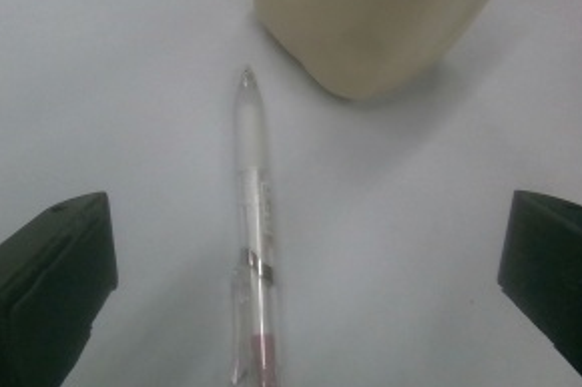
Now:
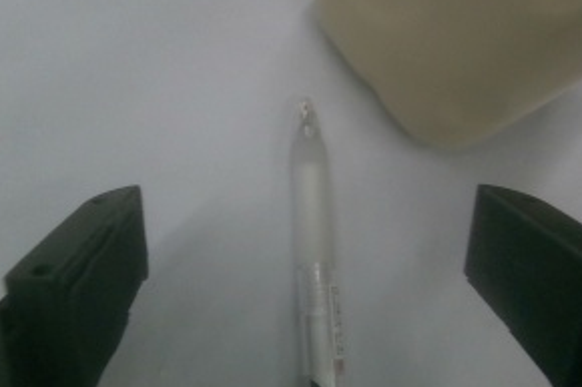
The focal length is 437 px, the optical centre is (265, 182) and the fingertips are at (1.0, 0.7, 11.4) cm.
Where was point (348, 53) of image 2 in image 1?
[277, 33]
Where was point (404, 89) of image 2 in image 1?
[316, 48]
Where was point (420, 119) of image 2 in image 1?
[331, 72]
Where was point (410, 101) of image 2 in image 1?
[322, 57]
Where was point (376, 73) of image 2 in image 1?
[296, 42]
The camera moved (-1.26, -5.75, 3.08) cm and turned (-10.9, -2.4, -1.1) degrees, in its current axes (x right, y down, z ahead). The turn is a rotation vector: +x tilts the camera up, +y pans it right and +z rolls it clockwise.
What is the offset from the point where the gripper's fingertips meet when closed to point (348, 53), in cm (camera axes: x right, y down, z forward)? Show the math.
Same point in image 1: (277, 33)
Lens distortion: small
Corrected for the turn = (277, 33) rotated by (10.9, 2.4, 1.1) degrees = (301, -68)
Disparity in y = -68 - 53 = -121 px
Pixels from centre = -68 - 182 = -250 px
Depth = (focal length × move down - pixels from centre × move ahead) / disparity = (437 × (-5.75) - (-250) × 3.08) / (-121) = (-2512.75 - (-770)) / (-121) = -1742.75 / (-121) = 14.4 cm
Right of the camera = (x - centre x) × depth / focal length = (348 - 265) × 14.4 / 437 = 2.7 cm
Down from the camera = (y - centre y) × depth / focal length = (53 - 182) × 14.4 / 437 = -4.3 cm
From the fingertips = (right, down, depth) - fingertips = (2.7, -4.3, 14.4) - (1.0, 0.7, 11.4) = (1.7, -5.0, 3.0) cm
Would closing now pinch that exact spot? no
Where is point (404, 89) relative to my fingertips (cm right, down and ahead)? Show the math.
Same point in image 1: (316, 48)
Lens distortion: small
Corrected for the turn = (316, 48) rotated by (10.9, 2.4, 1.1) degrees = (343, -50)
Disparity in y = -50 - 89 = -139 px
Pixels from centre = -50 - 182 = -232 px
Depth = (focal length × move down - pixels from centre × move ahead) / disparity = (437 × (-5.75) - (-232) × 3.08) / (-139) = (-2512.75 - (-714.56)) / (-139) = -1798.19 / (-139) = 12.9 cm
Right of the camera = (x - centre x) × depth / focal length = (404 - 265) × 12.9 / 437 = 4.1 cm
Down from the camera = (y - centre y) × depth / focal length = (89 - 182) × 12.9 / 437 = -2.7 cm
From the fingertips = (right, down, depth) - fingertips = (4.1, -2.7, 12.9) - (1.0, 0.7, 11.4) = (3.1, -3.4, 1.5) cm
Would closing now pinch that exact spot? no
